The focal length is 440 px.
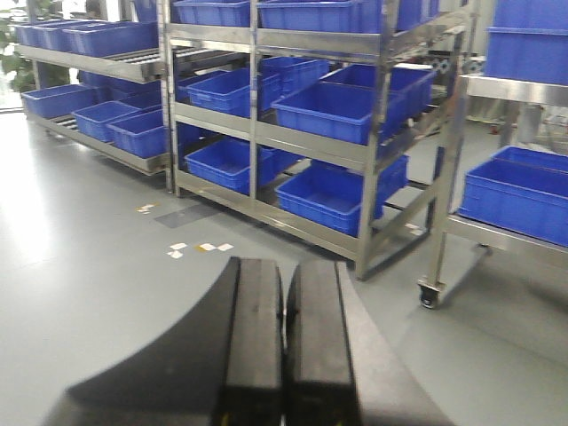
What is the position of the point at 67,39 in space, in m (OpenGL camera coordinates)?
(-1.303, 0.966, -2.772)

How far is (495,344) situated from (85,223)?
1842 mm

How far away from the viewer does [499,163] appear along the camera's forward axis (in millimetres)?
1727

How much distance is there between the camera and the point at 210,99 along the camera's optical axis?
2.100 m

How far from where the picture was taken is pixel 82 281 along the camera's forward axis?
1.707 metres

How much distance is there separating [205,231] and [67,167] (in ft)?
4.407

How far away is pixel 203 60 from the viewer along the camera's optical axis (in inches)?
96.86

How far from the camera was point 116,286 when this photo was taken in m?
1.691

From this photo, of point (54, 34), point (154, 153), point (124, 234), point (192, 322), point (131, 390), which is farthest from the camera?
point (54, 34)

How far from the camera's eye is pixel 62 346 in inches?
54.35

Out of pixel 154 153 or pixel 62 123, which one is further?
pixel 62 123

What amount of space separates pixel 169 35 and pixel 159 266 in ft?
3.754

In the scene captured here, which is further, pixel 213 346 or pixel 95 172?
pixel 95 172

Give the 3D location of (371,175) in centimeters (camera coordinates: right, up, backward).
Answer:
(35.4, 6.8, -162.9)

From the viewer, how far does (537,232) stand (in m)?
1.415

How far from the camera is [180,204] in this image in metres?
2.437

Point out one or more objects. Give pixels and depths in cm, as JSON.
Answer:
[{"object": "blue bins", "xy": [332, 190], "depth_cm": 210.7}, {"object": "wheeled rack", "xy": [447, 177], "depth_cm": 147.3}]

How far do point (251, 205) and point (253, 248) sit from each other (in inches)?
8.66
